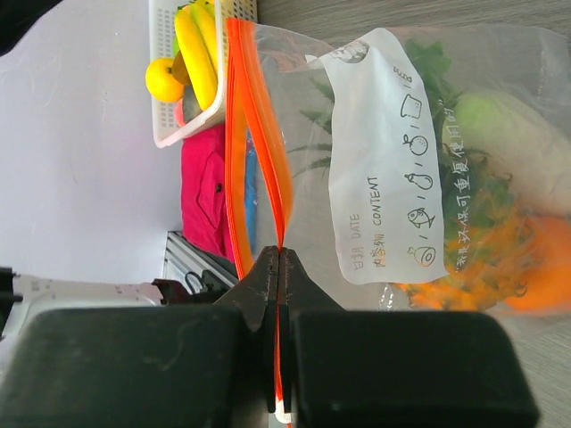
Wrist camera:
Point column 182, row 123: more than 900 mm from the lens or not? Return a boolean.
False
How far is point column 393, row 15 from where the picture was taken?
396 mm
Which has the larger depth value, point column 23, row 77 or point column 474, row 57?
Point column 23, row 77
Need depth of point column 113, row 28 from the camera.
686 mm
Compute the depth of point column 51, row 104 in camera coordinates.
657 mm
What is the distance between the camera and point column 99, row 193?
754 mm
How far off is point column 23, row 77 from point column 182, row 123?
290 mm
